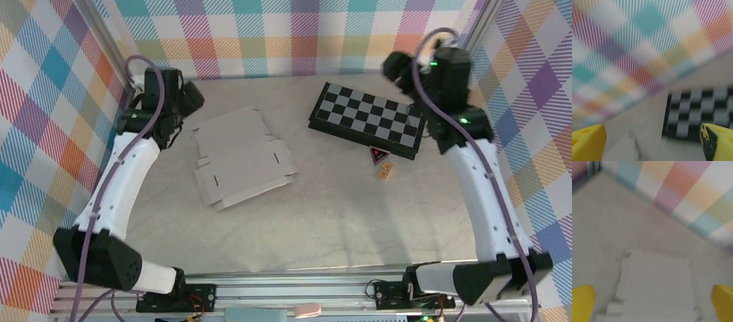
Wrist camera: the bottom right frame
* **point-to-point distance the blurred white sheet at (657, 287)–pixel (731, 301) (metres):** 0.33
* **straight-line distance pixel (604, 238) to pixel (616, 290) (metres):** 0.15
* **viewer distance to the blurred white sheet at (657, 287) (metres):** 0.38
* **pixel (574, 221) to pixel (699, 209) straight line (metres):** 0.41
